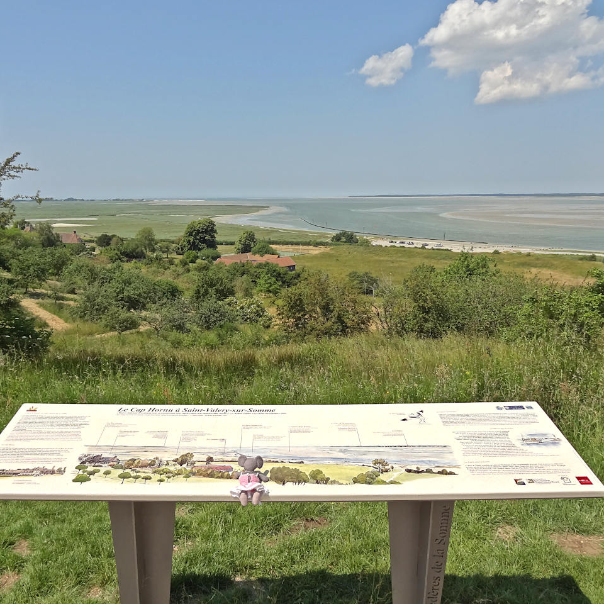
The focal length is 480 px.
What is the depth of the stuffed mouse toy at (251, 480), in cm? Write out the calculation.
Edge pixels: (244, 454), (244, 506)
Actual size: about 18.1 cm
Size in the image = 506 - 454 = 52 px
Depth = focal length * actual size / size in the image = 480 * 18.1 / 52 = 167.1 cm
